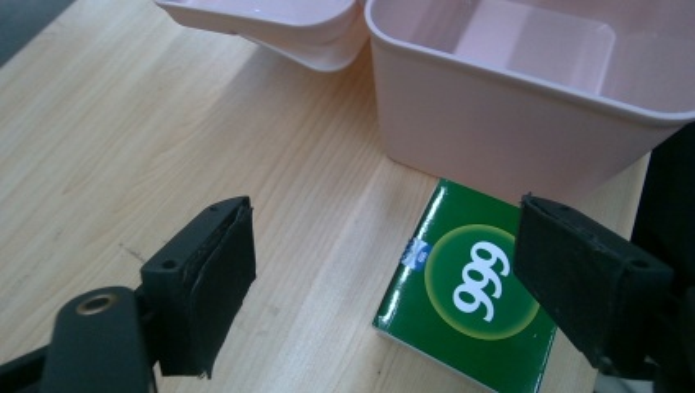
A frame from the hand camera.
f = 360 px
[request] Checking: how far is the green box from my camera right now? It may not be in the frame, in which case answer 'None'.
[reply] 16.7 cm
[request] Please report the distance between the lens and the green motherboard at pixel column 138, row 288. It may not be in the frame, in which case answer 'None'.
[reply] None
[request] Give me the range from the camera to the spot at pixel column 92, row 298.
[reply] 6.4 cm
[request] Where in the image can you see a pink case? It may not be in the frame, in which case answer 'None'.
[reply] column 507, row 123
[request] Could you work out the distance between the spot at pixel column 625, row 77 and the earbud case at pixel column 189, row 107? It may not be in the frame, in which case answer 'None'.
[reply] None
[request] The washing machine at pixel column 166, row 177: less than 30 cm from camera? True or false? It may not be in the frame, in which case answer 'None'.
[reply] None
